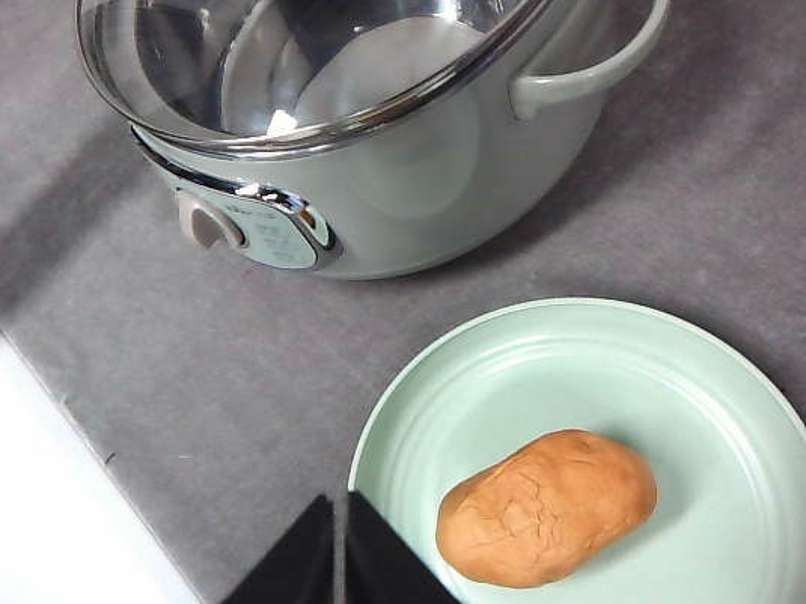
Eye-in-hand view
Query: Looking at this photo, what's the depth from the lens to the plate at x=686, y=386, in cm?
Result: ~31.0 cm
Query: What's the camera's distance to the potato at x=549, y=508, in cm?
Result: ~26.6 cm
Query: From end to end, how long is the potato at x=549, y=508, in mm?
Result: ~89 mm
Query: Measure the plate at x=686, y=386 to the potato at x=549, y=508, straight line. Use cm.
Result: ~9.8 cm
